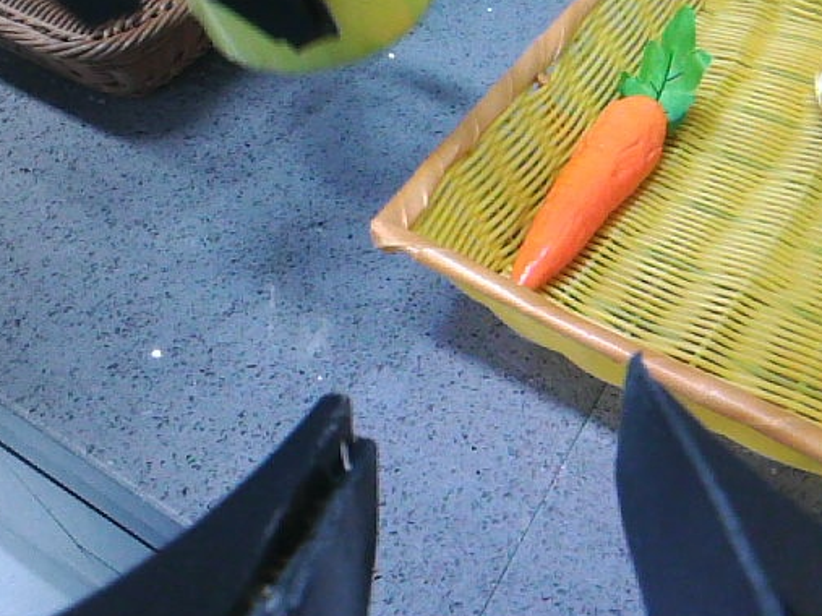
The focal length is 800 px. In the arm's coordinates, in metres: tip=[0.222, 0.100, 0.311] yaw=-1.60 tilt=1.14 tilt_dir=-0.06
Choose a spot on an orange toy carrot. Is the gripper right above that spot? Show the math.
Orange toy carrot: pixel (616, 154)
Going straight down, the gripper lands: below the picture
Gap right in the picture ≈ 0.072 m
Gap up in the picture ≈ 0.240 m
Picture right, in the arm's axes = (cos(yaw), sin(yaw)) = (cos(-1.60), sin(-1.60)) = (-0.029, -1.000)
Picture up, in the arm's axes = (-sin(yaw), cos(yaw)) = (1.000, -0.029)
Move = gap right × picture right + gap up × picture up = 0.072 × (-0.029, -1.000) + 0.240 × (1.000, -0.029) = (0.238, -0.079) m
Target = tip + move = (0.222, 0.100) + (0.238, -0.079) = (0.460, 0.021) m
Distance to move = √(0.238² + (-0.079)²) = 0.251 m
Lined up (within 0.02 m)? 0.251 ≥ 0.02, so no
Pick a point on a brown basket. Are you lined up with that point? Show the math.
Brown basket: pixel (133, 54)
Going straight down, the gripper lands: below the picture
Gap right in the picture ≈ -0.172 m
Gap up in the picture ≈ 0.292 m
Picture right, in the arm's axes = (cos(yaw), sin(yaw)) = (cos(-1.60), sin(-1.60)) = (-0.029, -1.000)
Picture up, in the arm's axes = (-sin(yaw), cos(yaw)) = (1.000, -0.029)
Move = gap right × picture right + gap up × picture up = -0.172 × (-0.029, -1.000) + 0.292 × (1.000, -0.029) = (0.297, 0.164) m
Target = tip + move = (0.222, 0.100) + (0.297, 0.164) = (0.519, 0.264) m
Distance to move = √(0.297² + 0.164²) = 0.339 m
Lined up (within 0.02 m)? 0.339 ≥ 0.02, so no
